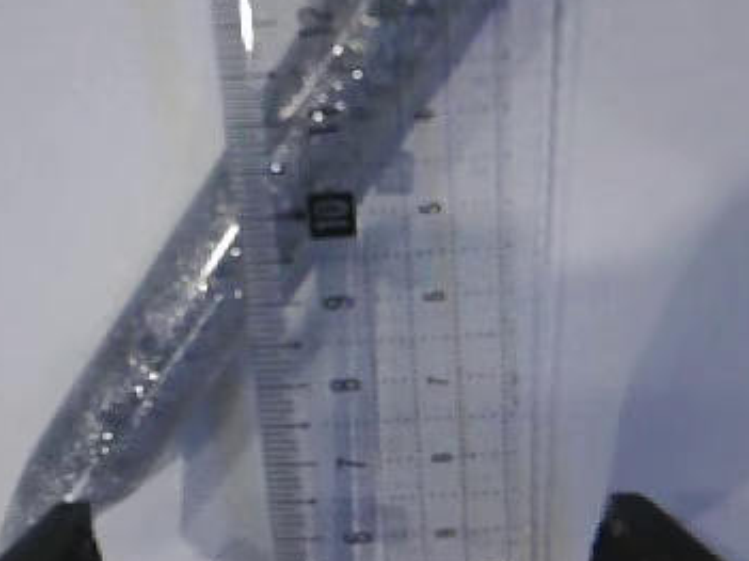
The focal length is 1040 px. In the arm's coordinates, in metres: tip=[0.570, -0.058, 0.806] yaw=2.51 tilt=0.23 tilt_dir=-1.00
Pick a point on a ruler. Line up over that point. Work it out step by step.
Ruler: pixel (395, 276)
Going straight down, the gripper lands at: (353, 494)
Offset right in the image ≈ 0.004 m
Offset up in the image ≈ 0.028 m
Image right, in the arm's axes = (cos(yaw), sin(yaw)) = (cos(2.51), sin(2.51)) = (-0.807, 0.590)
Image up, in the arm's axes = (-sin(yaw), cos(yaw)) = (-0.590, -0.807)
Move = offset right × image right + offset up × image up = 0.004 × (-0.807, 0.590) + 0.028 × (-0.590, -0.807) = (-0.020, -0.020) m
New position = tip + move = (0.570, -0.058) + (-0.020, -0.020) = (0.550, -0.078) m
Distance to move = √((-0.020)² + (-0.020)²) = 0.028 m
Already lined up (within 0.02 m)? 0.028 ≥ 0.02, so no
